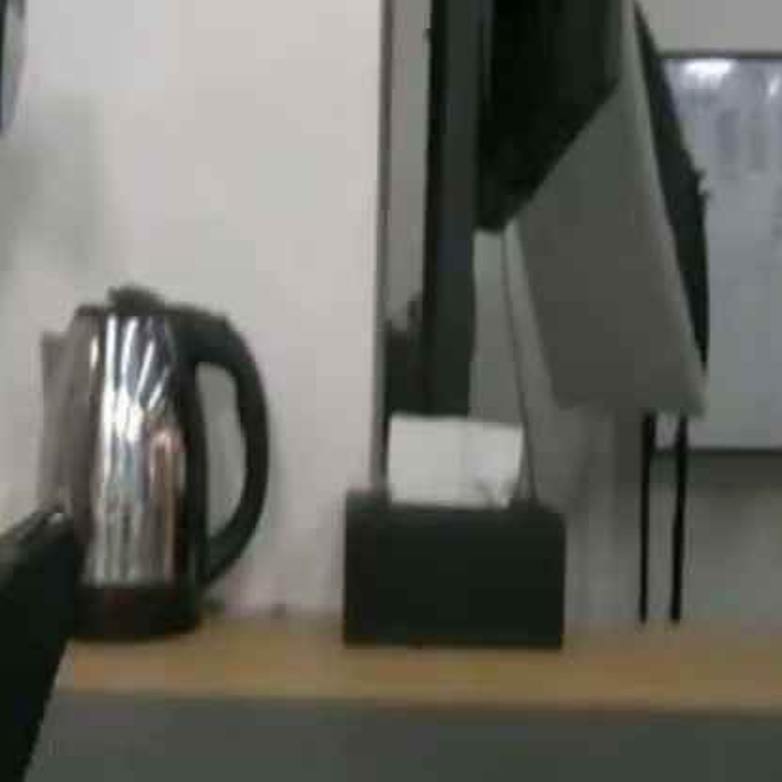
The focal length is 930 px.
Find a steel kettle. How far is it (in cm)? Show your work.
Pixel: (127, 419)
Opposite edges: (41, 460), (268, 470)
Size in pixels = √((268 − 41)² + (470 − 460)²) = 227 px
Actual size ≈ 19.8 cm
Distance from the camera = focal length × actual size ÷ size in pixels = 930 × 19.8 ÷ 227 = 81.1 cm
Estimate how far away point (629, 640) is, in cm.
87.3
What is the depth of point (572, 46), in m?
0.87
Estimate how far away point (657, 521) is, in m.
2.91
